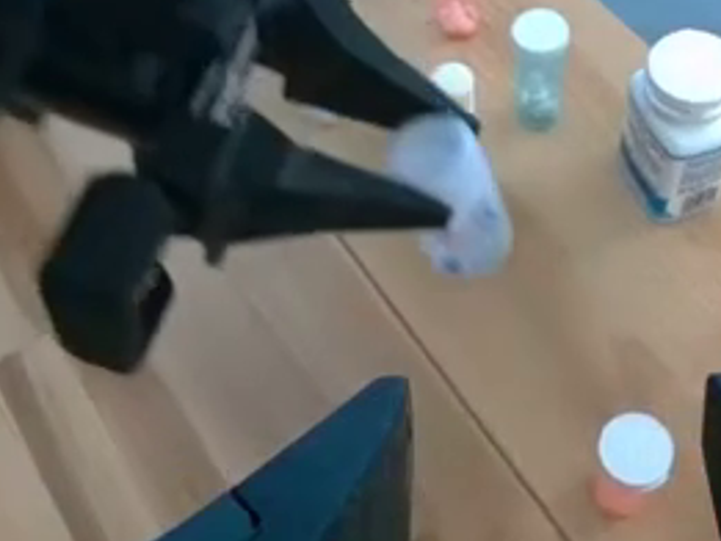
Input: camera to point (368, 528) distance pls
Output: 8.1 cm
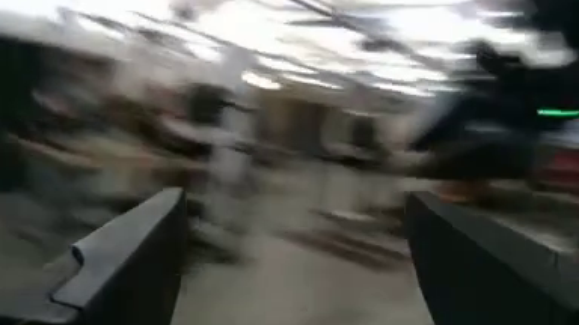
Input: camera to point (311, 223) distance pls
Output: 471.4 cm
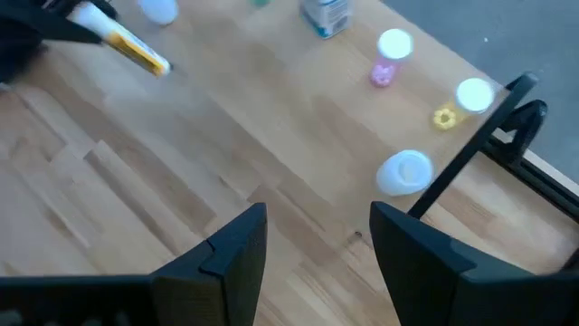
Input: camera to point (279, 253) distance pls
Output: 42.0 cm
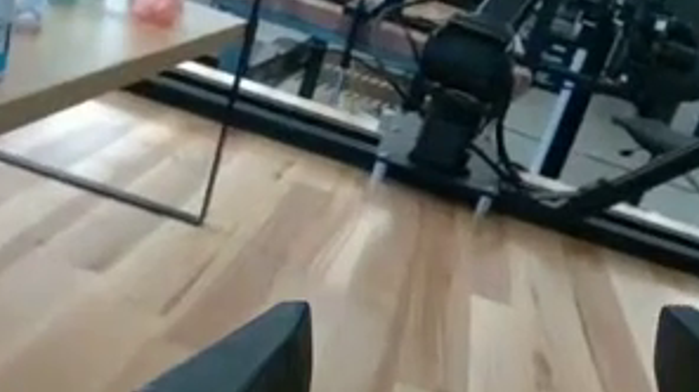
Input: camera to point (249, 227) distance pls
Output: 57.1 cm
